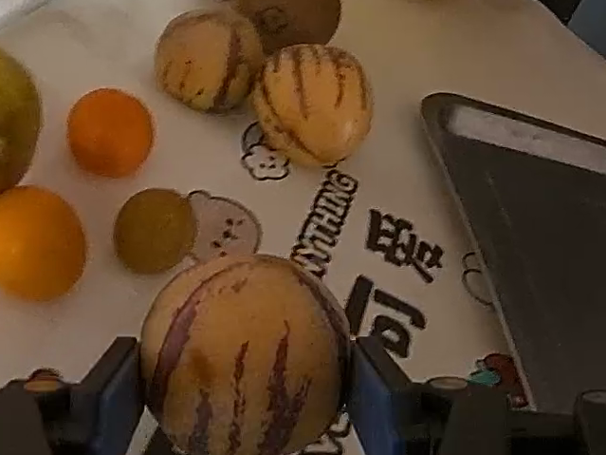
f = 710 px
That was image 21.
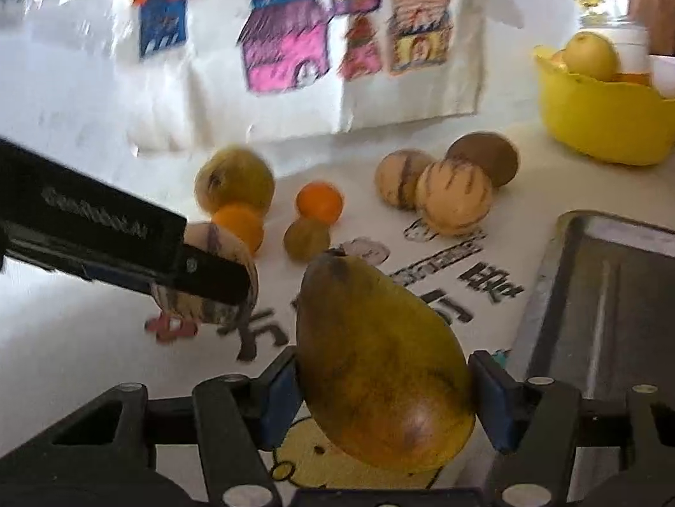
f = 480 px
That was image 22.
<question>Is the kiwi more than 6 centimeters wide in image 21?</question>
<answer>no</answer>
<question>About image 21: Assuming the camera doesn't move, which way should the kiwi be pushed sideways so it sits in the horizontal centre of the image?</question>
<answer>right</answer>
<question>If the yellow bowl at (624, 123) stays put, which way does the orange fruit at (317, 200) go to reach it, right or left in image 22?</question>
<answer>right</answer>
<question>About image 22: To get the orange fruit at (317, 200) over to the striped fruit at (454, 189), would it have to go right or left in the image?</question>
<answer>right</answer>
